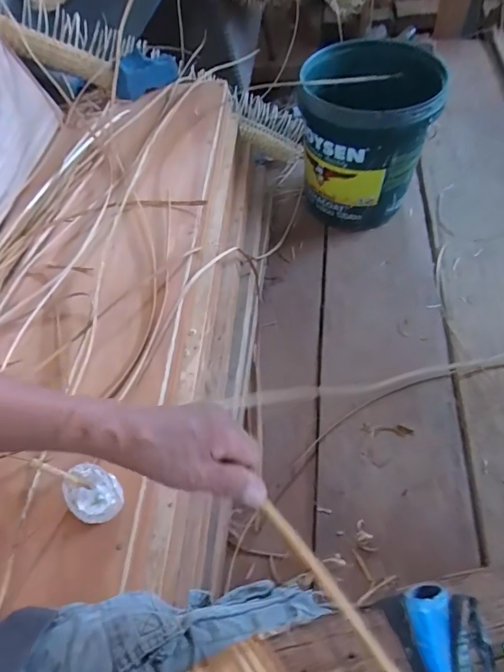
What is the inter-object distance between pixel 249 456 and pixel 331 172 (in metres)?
0.854

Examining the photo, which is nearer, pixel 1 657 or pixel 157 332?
pixel 1 657

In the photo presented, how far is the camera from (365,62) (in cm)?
97.3

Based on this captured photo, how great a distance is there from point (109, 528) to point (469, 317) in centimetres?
83.1

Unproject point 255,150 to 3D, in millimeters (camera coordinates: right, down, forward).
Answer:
(10, -552, 1273)

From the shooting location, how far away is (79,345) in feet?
1.854

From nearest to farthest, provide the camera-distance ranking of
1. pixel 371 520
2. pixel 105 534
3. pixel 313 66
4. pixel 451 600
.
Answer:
1. pixel 451 600
2. pixel 105 534
3. pixel 371 520
4. pixel 313 66

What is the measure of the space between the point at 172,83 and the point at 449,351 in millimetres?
836

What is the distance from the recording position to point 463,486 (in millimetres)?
744

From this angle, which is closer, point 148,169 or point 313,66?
point 148,169

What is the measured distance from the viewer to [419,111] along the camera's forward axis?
0.859m

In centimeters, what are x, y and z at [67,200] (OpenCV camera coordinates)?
(-31.6, -23.2, 73.4)

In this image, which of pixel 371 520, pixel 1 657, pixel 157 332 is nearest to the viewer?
pixel 1 657

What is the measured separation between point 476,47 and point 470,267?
4.440 feet

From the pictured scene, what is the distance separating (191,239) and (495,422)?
65.3 centimetres

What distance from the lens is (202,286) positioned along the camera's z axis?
69.3cm

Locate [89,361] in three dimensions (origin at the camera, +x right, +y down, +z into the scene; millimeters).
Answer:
(-211, 33, 559)

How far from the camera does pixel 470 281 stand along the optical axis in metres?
0.995

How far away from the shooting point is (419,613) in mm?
252

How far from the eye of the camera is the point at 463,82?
4.780 feet

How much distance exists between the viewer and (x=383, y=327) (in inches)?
37.89

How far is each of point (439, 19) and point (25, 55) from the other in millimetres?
1814

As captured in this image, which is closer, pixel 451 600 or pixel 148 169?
pixel 451 600
